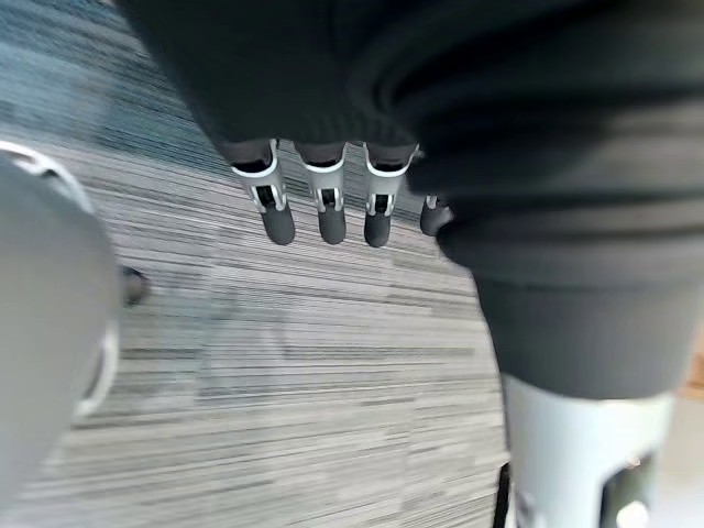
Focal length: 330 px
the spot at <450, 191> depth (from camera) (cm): 6.2
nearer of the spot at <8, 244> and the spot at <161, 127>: spot at <8, 244>
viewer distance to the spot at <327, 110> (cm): 7.6
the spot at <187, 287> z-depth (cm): 55.8
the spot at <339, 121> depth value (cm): 8.0
